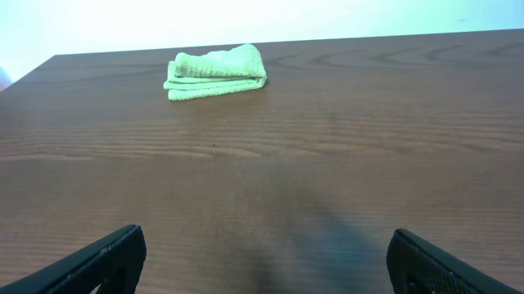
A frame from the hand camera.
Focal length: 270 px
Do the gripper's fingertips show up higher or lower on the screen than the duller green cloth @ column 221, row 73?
lower

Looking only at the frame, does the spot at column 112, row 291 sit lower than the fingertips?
yes

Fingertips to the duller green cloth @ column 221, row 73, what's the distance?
37.4 cm

